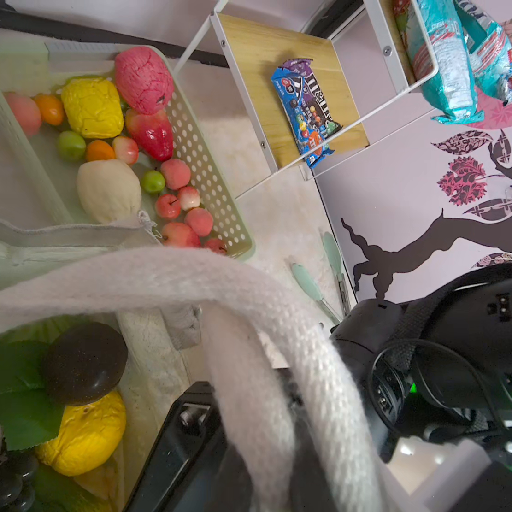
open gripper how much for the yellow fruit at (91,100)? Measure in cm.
6.2cm
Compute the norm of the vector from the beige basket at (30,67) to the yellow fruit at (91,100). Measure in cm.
6.0cm
